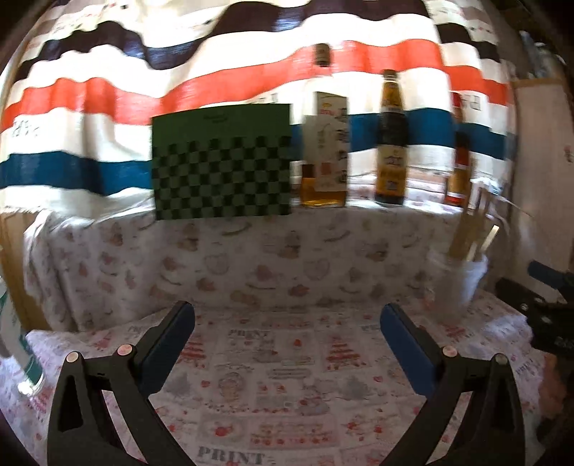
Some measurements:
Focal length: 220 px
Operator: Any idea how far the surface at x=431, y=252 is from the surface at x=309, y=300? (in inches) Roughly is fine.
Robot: 8 inches
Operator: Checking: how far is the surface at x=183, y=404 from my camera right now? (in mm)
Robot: 145 millimeters
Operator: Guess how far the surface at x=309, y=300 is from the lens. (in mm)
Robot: 313 millimeters
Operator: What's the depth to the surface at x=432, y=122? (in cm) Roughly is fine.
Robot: 26 centimeters
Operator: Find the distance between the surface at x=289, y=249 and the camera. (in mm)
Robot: 285 millimeters
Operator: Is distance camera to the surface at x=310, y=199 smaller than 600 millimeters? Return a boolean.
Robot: true
